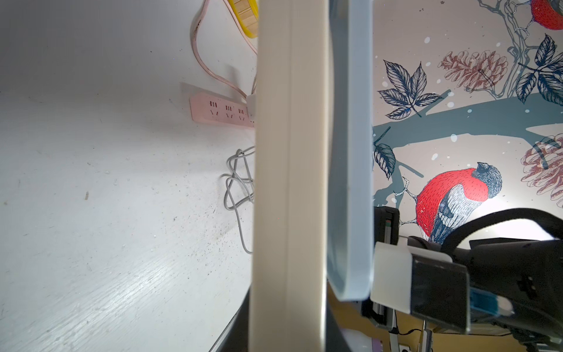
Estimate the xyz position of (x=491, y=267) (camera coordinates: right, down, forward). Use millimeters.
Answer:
(163, 69, 152)

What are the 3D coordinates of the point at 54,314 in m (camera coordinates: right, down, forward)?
(-0.208, 0.123, 0.181)

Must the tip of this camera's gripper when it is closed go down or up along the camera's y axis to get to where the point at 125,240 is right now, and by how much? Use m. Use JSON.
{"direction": "down", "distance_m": 0.026}

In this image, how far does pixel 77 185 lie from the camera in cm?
20.3

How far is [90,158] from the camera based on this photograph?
0.215 metres

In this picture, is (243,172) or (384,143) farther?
(384,143)

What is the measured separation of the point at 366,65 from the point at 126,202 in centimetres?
28.7

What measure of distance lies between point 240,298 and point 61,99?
41.2 centimetres

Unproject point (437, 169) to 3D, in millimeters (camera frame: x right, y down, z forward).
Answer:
(557, -8, 702)

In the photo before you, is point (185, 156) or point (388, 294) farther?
point (185, 156)

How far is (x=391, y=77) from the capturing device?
704 mm

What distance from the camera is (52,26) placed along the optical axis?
197mm

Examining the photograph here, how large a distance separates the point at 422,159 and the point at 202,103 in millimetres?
751

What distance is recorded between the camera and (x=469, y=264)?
16.9 cm

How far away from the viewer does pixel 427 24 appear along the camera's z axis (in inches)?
25.14

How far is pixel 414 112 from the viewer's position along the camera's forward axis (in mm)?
697

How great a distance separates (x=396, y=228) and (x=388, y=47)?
0.732m

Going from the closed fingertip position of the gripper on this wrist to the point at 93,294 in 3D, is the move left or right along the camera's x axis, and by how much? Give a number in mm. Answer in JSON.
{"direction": "left", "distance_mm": 196}

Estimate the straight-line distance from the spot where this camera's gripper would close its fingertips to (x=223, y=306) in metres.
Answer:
0.354

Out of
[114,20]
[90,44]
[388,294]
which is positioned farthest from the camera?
[114,20]

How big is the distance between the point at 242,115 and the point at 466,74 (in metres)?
0.720

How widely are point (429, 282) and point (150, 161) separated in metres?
0.317

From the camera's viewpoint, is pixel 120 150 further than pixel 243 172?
No

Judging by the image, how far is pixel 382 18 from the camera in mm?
684

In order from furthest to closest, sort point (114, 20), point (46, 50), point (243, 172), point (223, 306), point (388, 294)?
1. point (243, 172)
2. point (223, 306)
3. point (114, 20)
4. point (46, 50)
5. point (388, 294)

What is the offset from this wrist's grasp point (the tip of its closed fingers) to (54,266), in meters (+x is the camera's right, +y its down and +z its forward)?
(-0.210, 0.032, 0.089)

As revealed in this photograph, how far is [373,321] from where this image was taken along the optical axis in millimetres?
185
